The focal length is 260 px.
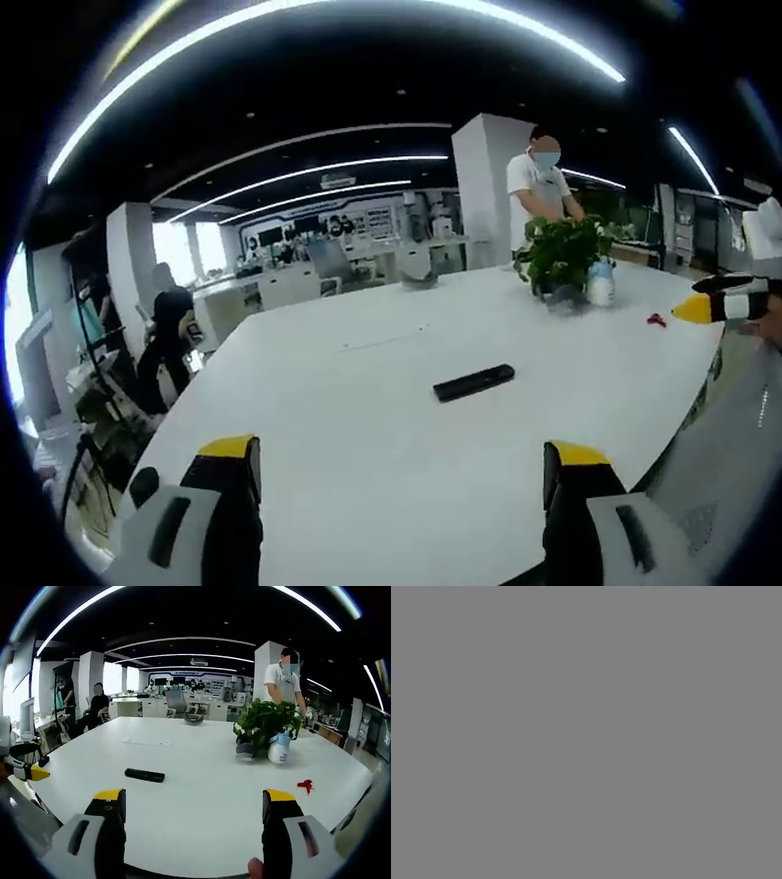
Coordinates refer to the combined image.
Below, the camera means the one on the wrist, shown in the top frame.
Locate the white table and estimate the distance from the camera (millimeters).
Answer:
[367, 464], 298 millimeters

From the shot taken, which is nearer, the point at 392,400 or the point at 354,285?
the point at 392,400

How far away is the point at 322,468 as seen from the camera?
0.954 feet

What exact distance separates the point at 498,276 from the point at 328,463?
106.0 cm

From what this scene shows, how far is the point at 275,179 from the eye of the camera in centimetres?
406.4

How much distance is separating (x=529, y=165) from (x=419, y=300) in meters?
1.170

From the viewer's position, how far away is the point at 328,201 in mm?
5384

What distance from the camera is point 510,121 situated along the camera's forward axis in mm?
2352

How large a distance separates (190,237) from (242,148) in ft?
9.219

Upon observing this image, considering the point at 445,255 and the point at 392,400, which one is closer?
the point at 392,400

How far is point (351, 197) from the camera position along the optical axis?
216.24 inches

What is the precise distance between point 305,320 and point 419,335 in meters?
0.475

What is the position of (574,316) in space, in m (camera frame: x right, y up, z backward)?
(0.482, -0.008, -0.619)

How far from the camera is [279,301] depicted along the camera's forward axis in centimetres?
260.4

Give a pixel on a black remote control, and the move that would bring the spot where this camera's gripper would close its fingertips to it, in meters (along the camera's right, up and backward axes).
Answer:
[474, 383], offset (0.122, -0.070, -0.296)

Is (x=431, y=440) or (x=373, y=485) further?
(x=431, y=440)

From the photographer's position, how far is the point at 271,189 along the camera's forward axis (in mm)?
4846

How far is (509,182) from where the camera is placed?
1364mm

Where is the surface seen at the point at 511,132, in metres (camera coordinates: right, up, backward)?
(1.312, 2.241, -2.403)
